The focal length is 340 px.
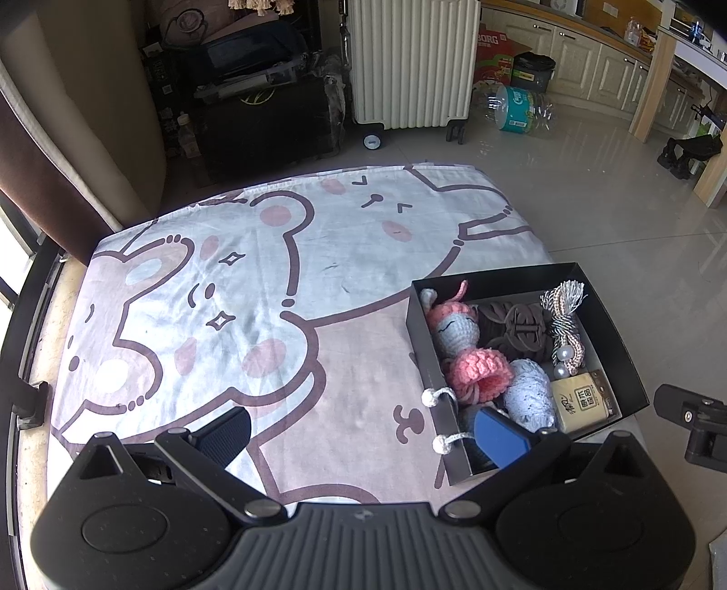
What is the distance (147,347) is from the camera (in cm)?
35.1

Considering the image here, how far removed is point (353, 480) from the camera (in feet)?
0.896

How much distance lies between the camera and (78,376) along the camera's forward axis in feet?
1.103

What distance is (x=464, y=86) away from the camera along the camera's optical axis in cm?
74.1

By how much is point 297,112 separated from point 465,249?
0.593m

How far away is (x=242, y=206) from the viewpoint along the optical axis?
1.538 feet

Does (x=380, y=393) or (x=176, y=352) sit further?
(x=176, y=352)

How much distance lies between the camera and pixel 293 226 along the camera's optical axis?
1.464 feet

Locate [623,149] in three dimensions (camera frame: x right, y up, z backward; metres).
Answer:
(1.175, 0.820, -1.013)

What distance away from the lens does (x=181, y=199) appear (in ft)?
2.491

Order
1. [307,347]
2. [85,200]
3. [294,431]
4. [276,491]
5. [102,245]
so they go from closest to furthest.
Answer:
[276,491]
[294,431]
[307,347]
[85,200]
[102,245]

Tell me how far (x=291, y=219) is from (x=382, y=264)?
157 mm

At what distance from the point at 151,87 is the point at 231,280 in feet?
3.013

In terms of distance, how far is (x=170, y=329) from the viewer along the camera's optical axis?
0.363 meters

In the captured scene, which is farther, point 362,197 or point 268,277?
point 362,197

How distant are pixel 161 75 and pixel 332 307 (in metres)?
1.022

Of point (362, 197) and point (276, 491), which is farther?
point (362, 197)

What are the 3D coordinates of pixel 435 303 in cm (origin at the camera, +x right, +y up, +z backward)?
(7.1, 2.7, -32.3)

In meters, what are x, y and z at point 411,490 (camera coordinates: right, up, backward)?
(0.043, -0.137, -0.267)

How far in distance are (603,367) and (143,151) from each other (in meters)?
0.939

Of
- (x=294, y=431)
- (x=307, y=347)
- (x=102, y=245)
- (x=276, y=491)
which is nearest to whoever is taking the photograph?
(x=276, y=491)

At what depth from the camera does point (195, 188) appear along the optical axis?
776mm

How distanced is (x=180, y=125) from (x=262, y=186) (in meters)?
0.443
